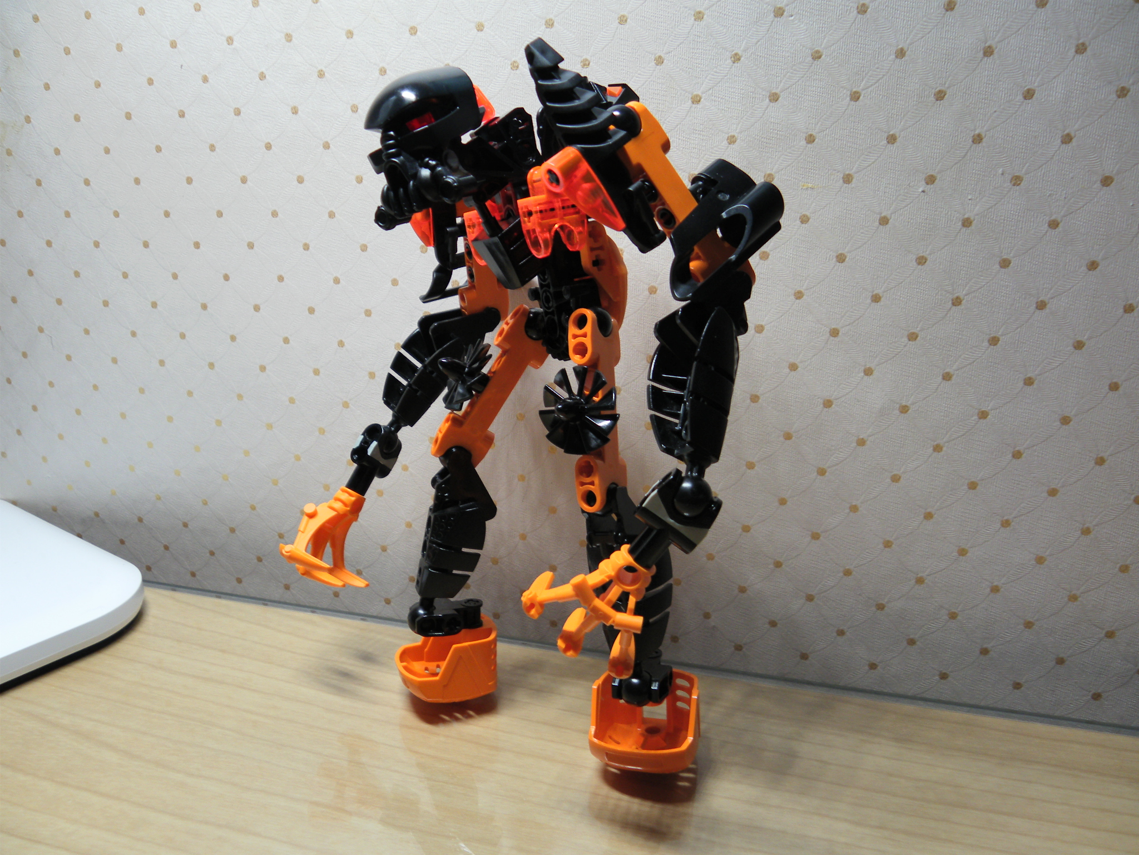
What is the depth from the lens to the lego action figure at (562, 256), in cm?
24.3
